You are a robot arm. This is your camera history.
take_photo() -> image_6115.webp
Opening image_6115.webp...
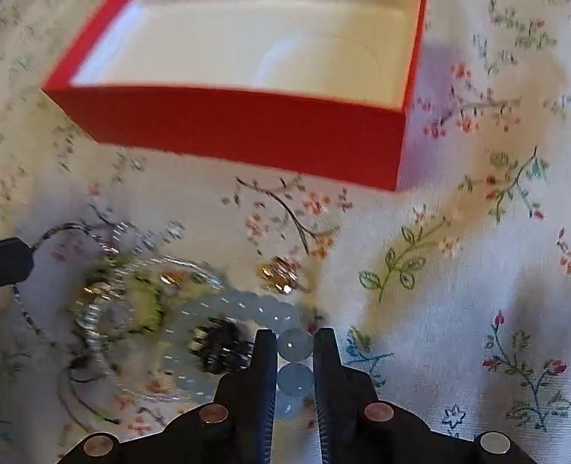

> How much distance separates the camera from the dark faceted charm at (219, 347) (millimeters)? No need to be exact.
Approximately 153 millimeters.
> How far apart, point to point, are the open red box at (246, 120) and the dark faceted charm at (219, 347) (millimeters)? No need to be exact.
Approximately 93 millimeters.
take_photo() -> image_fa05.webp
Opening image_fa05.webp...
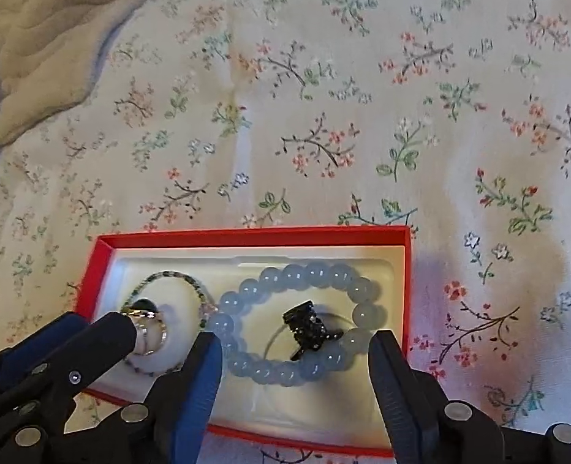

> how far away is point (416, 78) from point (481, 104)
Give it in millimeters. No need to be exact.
Approximately 54 millimeters.
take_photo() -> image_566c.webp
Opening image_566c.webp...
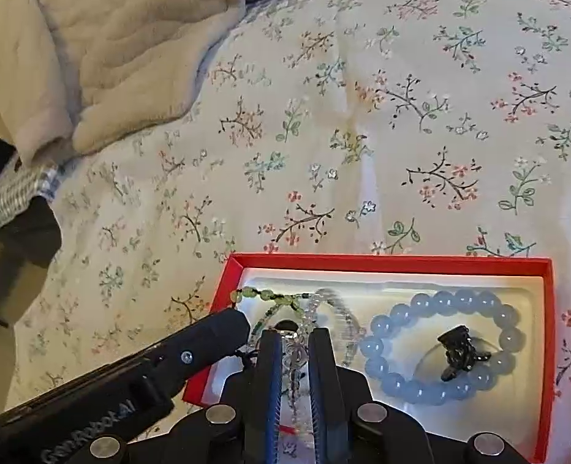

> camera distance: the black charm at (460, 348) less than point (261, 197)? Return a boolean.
True
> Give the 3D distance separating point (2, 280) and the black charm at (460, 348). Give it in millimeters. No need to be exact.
Approximately 1949 millimeters.
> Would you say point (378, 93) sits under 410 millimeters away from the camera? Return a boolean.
True
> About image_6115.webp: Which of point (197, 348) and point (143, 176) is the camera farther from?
Point (143, 176).
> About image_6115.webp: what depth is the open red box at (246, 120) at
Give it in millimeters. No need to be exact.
Approximately 143 millimeters.
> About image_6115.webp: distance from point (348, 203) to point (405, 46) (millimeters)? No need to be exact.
Approximately 74 millimeters.
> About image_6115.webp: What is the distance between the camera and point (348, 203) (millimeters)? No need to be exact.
Approximately 163 millimeters.
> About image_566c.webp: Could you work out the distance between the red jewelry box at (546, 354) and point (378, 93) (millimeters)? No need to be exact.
Approximately 245 millimeters.
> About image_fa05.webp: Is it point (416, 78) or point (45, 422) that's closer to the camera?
Point (45, 422).
